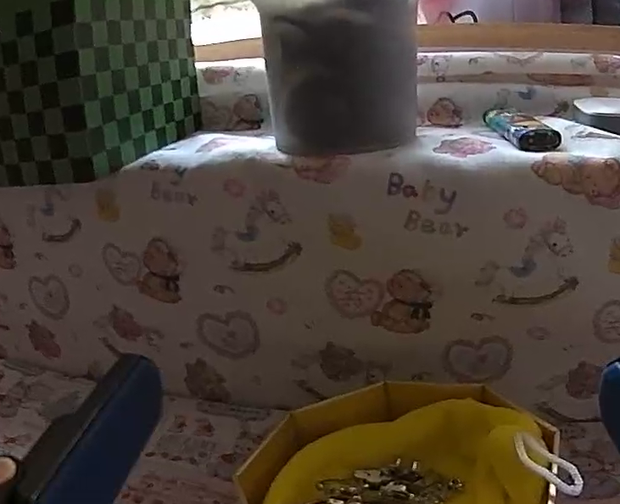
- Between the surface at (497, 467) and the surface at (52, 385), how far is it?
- Around 0.282 metres
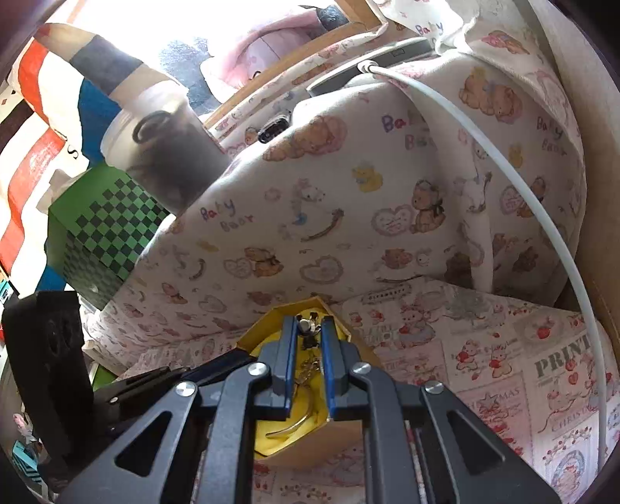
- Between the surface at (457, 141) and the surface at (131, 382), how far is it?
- Around 0.266 metres
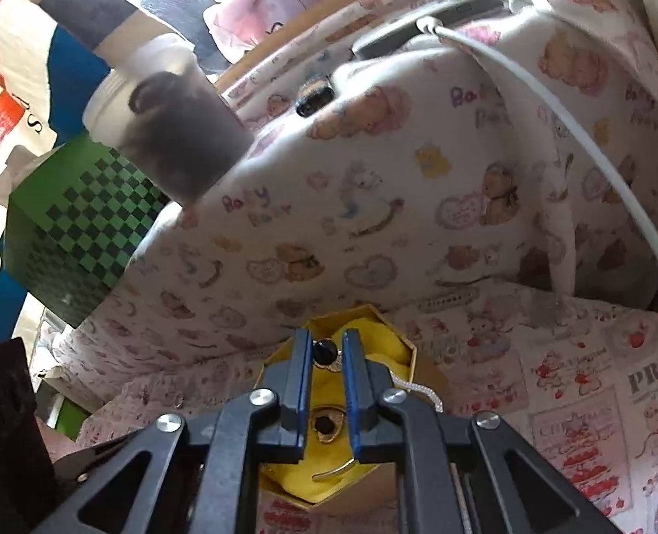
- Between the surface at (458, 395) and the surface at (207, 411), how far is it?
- Around 0.234 metres
